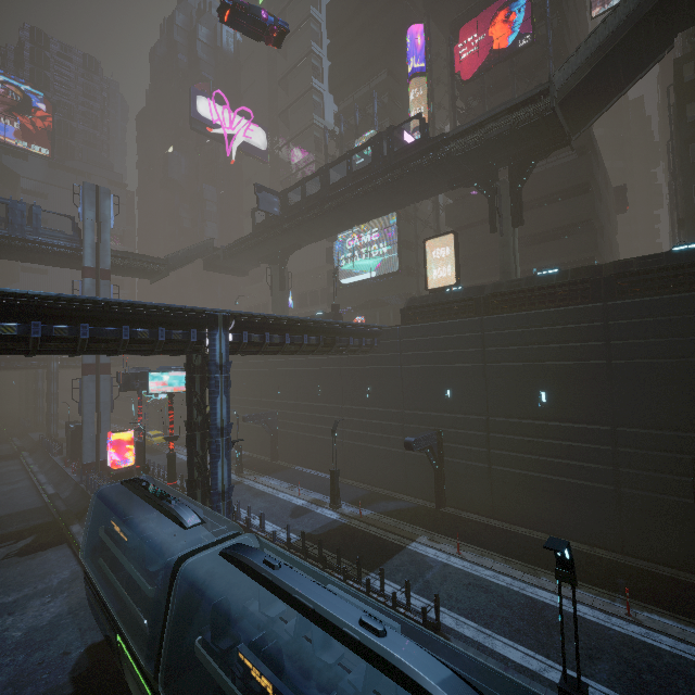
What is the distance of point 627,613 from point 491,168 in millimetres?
24977

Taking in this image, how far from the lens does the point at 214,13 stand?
78562 mm

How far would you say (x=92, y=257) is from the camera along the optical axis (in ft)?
107

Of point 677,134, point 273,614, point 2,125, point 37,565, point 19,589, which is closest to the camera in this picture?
point 273,614

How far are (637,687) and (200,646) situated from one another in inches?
473

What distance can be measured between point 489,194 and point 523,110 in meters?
5.32

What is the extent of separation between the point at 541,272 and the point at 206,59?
89.5 m

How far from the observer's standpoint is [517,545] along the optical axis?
17438mm

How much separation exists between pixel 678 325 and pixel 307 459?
2703cm

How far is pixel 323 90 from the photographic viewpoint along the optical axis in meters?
56.6

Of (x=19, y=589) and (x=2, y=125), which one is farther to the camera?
(x=2, y=125)

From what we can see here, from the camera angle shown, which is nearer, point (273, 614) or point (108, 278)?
point (273, 614)

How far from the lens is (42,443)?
4431 cm

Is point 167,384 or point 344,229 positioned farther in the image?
point 344,229

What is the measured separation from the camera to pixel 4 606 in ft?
51.8

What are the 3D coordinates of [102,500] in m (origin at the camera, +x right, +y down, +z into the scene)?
(-9.94, 6.19, 14.11)

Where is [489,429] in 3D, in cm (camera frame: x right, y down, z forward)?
(839, 485, 2056)

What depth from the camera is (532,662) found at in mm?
10711

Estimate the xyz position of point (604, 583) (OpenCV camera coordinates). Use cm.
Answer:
(1058, 973, 1431)

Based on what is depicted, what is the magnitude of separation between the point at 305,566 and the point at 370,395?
1340 centimetres

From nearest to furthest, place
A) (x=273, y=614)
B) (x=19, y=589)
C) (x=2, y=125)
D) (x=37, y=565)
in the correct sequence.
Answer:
(x=273, y=614) < (x=19, y=589) < (x=37, y=565) < (x=2, y=125)

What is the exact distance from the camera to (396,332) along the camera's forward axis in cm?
2505

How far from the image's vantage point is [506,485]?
20.0 meters
